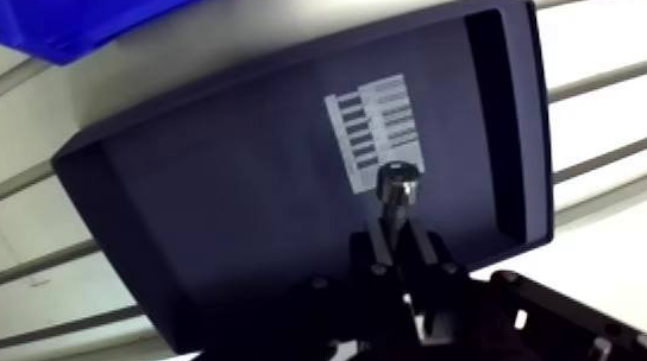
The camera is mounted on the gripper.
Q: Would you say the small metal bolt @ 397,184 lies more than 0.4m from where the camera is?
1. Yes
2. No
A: 2
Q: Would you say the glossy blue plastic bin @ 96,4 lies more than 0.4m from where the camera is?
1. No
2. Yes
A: 1
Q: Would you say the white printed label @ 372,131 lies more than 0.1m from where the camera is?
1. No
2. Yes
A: 2
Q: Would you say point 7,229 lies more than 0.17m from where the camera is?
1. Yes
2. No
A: 1
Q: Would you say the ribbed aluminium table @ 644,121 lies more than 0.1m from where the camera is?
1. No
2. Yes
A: 2
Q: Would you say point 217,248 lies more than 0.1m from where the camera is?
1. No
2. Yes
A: 2
